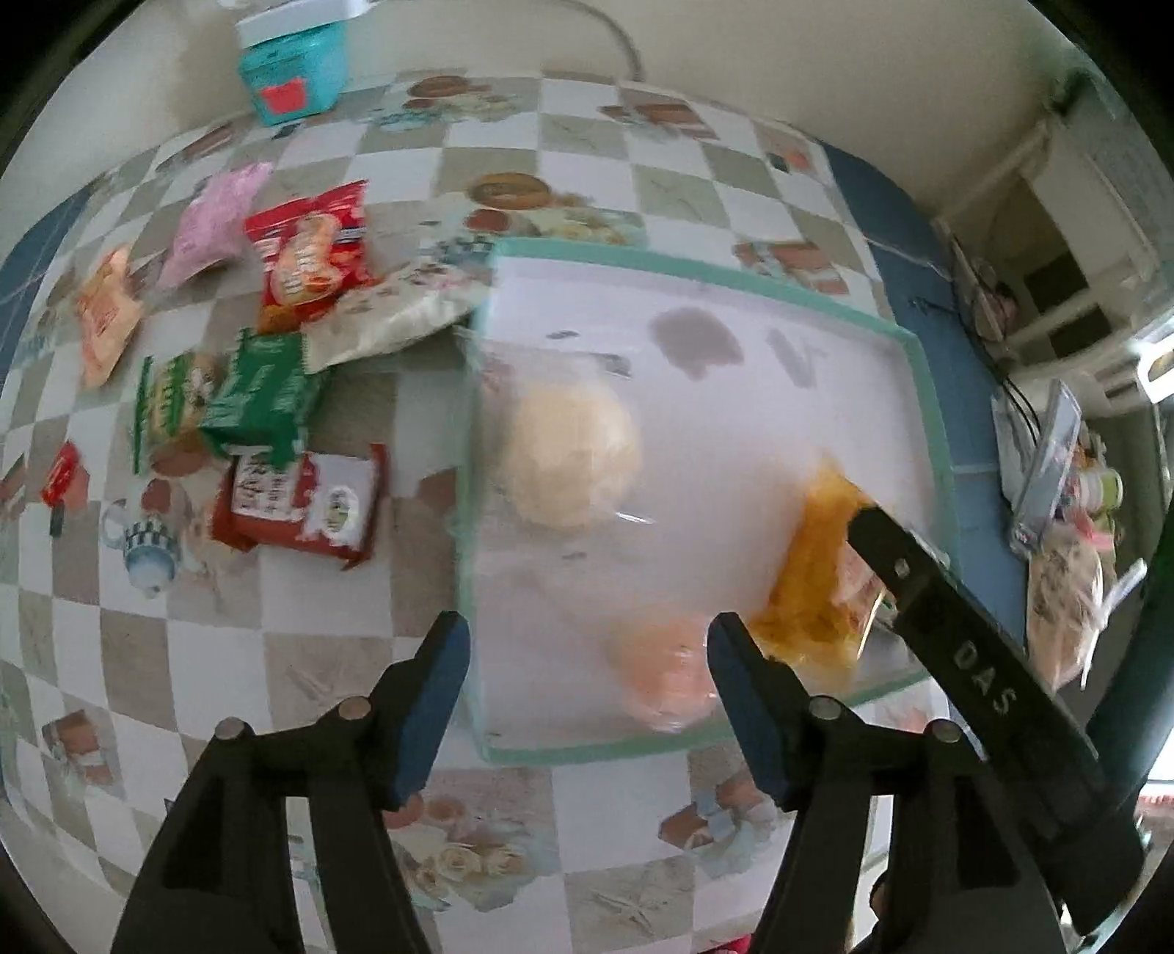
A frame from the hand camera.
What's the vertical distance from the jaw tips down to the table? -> 6.1 centimeters.
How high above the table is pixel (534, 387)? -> 3.8 centimeters.
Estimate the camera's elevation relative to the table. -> 19.3 centimeters.
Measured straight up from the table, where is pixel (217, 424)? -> 4.9 centimeters.
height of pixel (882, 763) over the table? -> 14.0 centimeters.
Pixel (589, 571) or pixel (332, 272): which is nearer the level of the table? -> Pixel (589, 571).
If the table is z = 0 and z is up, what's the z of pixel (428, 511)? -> 0.0 centimeters.
